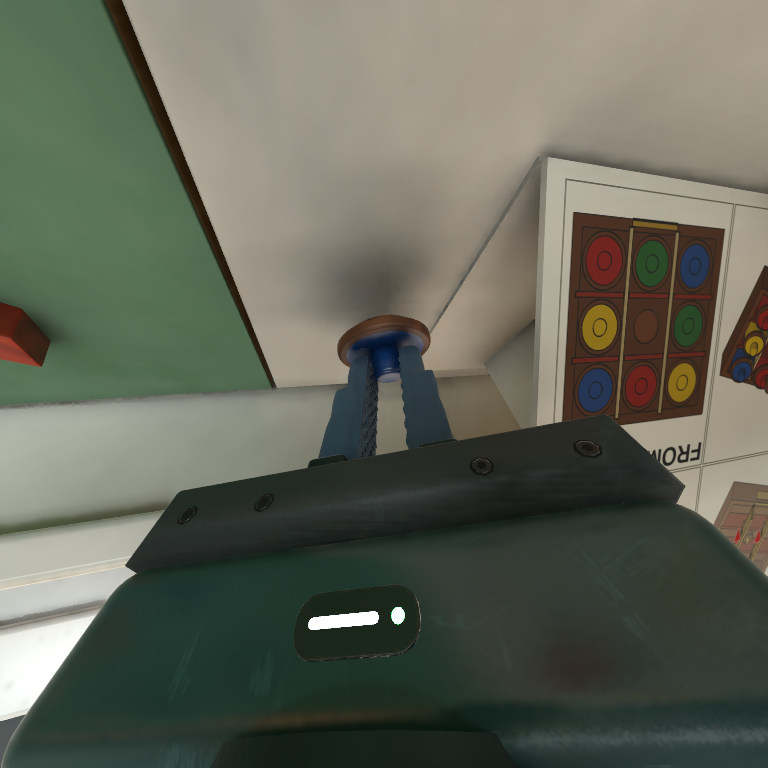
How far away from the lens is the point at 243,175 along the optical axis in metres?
0.098

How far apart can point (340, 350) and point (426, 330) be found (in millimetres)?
47

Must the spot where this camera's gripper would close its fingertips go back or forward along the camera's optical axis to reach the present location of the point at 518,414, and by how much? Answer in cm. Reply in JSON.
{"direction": "forward", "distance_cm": 9.0}

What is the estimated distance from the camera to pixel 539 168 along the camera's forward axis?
0.358 ft

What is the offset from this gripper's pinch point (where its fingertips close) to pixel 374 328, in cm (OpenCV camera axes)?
(-0.7, -1.7, -2.1)

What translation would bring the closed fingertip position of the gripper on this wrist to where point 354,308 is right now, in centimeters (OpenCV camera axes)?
(-2.1, -3.9, 2.4)

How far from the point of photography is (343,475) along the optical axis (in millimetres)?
65

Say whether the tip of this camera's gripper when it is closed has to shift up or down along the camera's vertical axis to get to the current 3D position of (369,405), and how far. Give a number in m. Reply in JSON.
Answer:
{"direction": "down", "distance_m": 0.019}

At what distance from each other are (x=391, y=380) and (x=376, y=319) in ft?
0.119

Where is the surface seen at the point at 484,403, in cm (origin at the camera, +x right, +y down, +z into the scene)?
(12.4, 2.4, 33.7)

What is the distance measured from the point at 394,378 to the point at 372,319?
3.5cm

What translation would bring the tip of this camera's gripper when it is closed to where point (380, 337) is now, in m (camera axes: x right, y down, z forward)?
(-0.004, -0.014, -0.014)

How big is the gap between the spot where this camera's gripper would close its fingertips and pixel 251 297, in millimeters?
86

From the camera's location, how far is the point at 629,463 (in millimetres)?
50

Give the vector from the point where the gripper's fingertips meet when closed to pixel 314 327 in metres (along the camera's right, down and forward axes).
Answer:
(-0.050, -0.029, 0.036)

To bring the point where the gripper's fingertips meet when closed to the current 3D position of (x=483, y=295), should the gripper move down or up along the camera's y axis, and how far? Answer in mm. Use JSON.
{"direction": "up", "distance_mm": 49}

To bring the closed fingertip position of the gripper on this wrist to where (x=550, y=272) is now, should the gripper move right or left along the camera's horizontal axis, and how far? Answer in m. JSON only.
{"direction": "right", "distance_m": 0.065}

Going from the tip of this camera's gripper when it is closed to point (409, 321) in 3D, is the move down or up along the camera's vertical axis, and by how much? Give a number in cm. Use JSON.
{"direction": "up", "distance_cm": 2.1}

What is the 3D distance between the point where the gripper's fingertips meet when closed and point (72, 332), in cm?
18.3

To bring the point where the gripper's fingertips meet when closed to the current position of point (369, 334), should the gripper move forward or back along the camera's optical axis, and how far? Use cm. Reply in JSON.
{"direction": "back", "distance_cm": 1.8}
